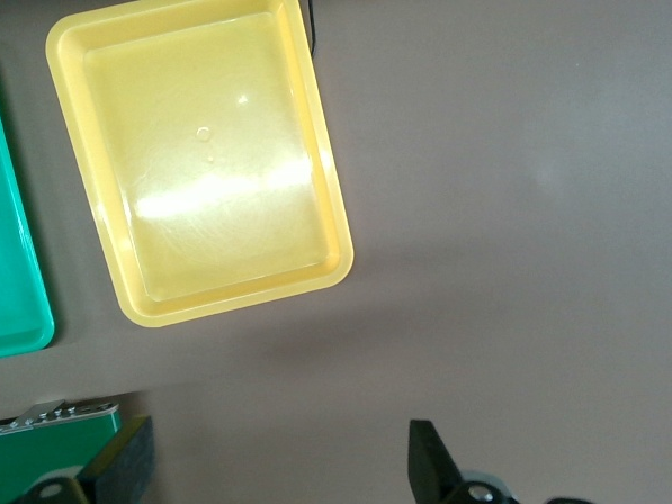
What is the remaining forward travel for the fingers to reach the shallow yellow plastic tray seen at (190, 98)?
34.6 centimetres.
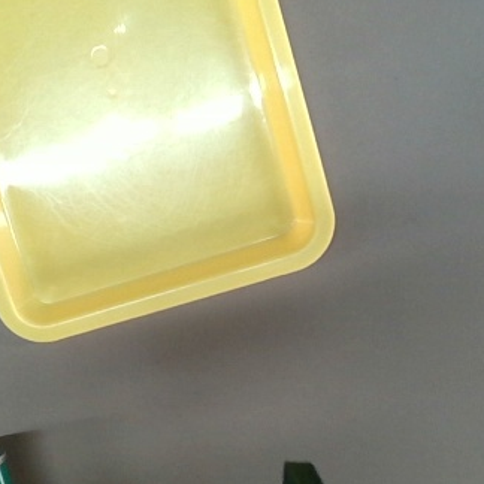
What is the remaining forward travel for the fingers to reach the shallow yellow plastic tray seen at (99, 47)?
30.0 centimetres.
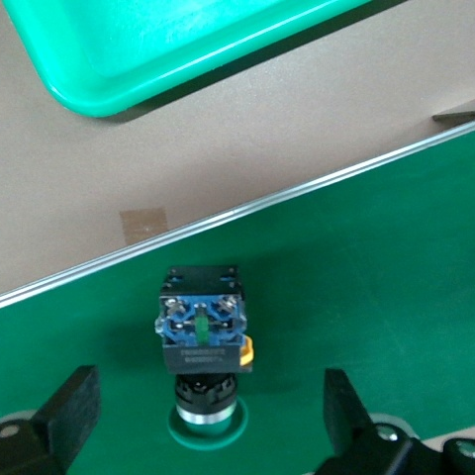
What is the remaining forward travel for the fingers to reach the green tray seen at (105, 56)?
7.3 centimetres.
